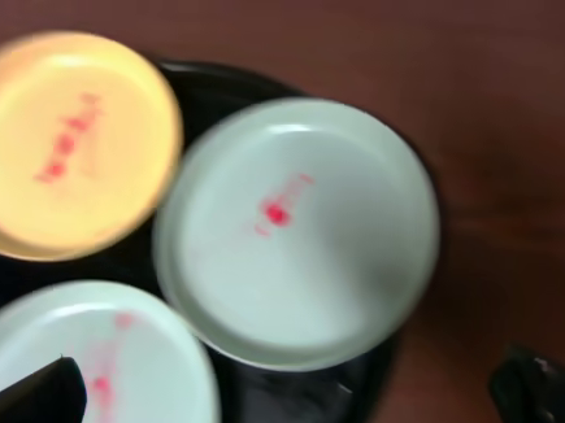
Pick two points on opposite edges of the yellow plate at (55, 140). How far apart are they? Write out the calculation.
Physical size ≈ 18.1 cm
Opposite edges: (9, 254), (96, 36)
Size in the image = √((96 − 9)² + (254 − 36)²) = 235 px
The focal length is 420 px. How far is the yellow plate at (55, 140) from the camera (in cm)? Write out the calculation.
Depth = focal length × physical size ÷ size in the image = 420 × 18.1 ÷ 235 = 32.3 cm
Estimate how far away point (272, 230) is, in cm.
29.4
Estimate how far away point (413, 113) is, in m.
0.33
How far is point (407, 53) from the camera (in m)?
0.35
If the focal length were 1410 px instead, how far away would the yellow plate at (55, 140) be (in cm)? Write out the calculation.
Depth = focal length × physical size ÷ size in the image = 1410 × 18.1 ÷ 235 = 108.6 cm
